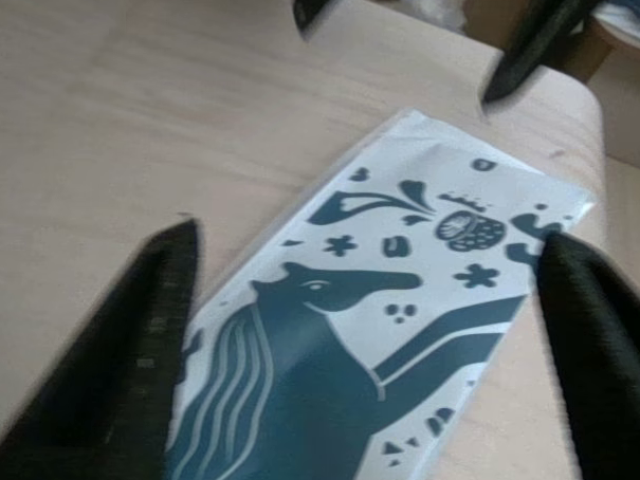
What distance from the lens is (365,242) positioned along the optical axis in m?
0.29

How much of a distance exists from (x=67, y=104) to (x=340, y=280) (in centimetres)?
13.6

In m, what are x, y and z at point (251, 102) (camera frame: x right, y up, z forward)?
(-0.032, 0.063, 0.317)

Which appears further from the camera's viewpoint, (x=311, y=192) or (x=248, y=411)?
(x=311, y=192)

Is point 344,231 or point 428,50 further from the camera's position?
point 428,50

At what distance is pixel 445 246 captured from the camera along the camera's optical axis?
29.9 cm

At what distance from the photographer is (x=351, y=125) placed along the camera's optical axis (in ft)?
1.06

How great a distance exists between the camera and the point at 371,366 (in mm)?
251

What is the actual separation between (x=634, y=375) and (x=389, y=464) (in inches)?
6.02

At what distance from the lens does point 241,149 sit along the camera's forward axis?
0.30m

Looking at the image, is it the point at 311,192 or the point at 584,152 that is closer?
the point at 311,192

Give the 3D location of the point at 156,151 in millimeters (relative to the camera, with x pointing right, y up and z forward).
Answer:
(-68, 36, 286)

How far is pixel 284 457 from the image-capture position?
219 millimetres

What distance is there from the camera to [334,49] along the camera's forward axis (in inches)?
13.85

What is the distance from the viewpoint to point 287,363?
0.24 meters

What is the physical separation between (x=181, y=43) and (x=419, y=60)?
0.402ft

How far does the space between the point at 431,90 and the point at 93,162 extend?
0.17m

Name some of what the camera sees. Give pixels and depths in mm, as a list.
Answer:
- bag (323, 355): 248 mm
